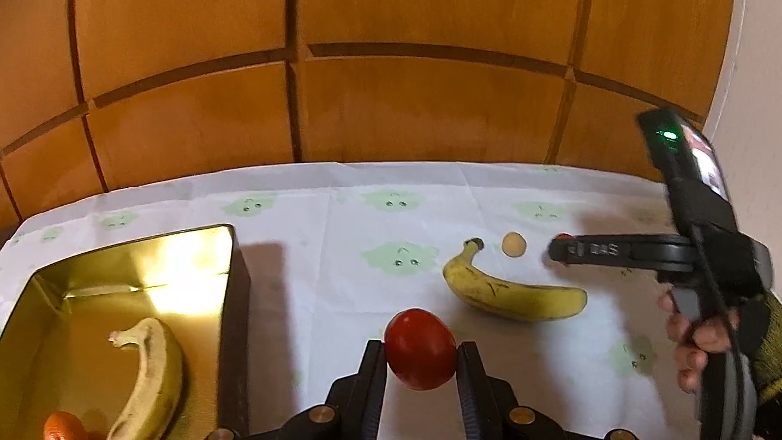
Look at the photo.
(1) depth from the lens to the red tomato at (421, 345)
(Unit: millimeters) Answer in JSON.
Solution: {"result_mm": 114}
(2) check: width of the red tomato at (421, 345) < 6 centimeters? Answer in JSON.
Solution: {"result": true}
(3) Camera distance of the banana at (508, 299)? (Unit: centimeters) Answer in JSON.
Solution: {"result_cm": 24.7}
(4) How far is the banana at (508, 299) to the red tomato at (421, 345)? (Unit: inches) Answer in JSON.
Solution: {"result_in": 5.9}
